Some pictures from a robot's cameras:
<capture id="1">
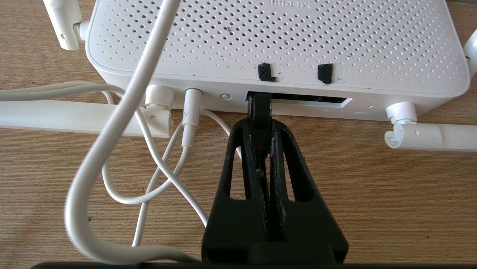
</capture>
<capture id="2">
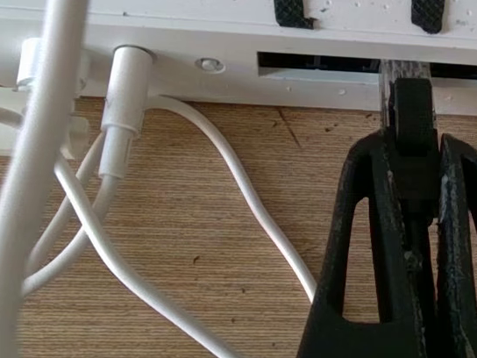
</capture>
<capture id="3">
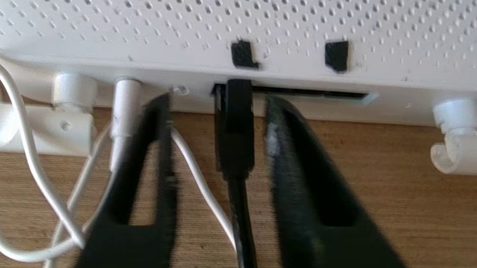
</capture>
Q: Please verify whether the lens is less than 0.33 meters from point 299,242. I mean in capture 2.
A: yep
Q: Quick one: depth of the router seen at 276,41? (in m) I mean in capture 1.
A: approximately 0.130 meters
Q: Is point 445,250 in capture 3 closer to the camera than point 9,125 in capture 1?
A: nope
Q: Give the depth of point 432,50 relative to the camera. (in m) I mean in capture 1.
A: approximately 0.133 meters
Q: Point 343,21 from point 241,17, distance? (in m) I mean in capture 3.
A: approximately 0.036 meters
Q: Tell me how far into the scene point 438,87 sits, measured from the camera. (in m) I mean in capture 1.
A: approximately 0.127 meters
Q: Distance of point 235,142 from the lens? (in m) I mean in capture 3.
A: approximately 0.132 meters
